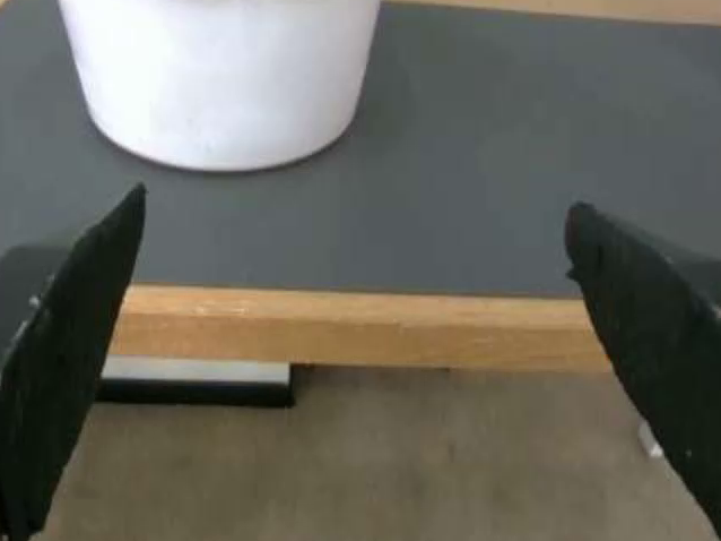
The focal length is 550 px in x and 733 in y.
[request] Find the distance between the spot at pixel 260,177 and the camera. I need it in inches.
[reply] 12.6 in, roughly.
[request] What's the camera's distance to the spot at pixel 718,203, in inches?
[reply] I'd estimate 14.3 in.
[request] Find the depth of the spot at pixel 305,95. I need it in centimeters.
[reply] 30.5 cm from the camera.
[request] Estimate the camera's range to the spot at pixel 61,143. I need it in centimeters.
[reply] It's 31.8 cm away.
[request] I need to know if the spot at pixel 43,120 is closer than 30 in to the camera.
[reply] yep
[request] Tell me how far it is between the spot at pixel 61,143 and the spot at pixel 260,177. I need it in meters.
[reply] Somewhere around 0.124 m.
